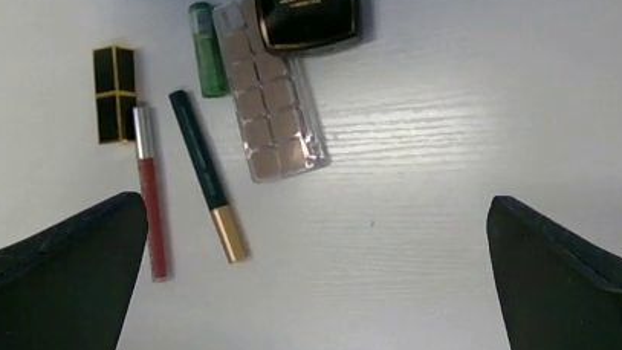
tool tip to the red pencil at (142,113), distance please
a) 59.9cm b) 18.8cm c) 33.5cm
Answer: c
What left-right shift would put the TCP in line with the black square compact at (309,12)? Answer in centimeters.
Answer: left: 1.4cm
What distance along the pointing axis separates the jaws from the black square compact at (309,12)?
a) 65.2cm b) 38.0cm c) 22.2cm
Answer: c
